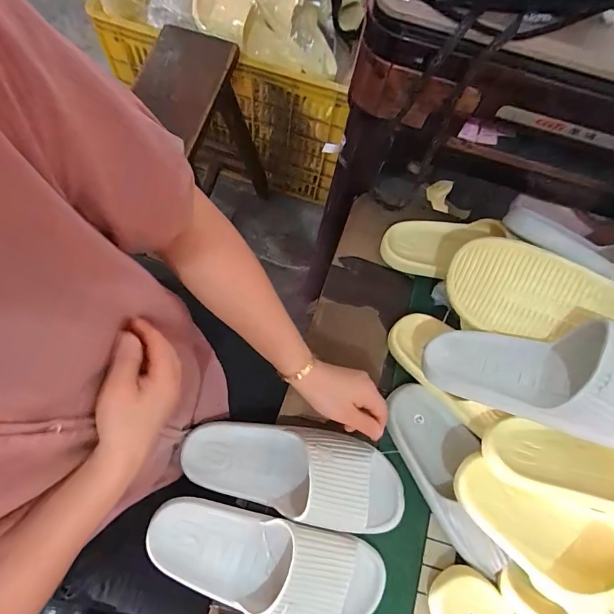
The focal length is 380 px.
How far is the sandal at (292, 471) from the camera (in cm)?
46.1
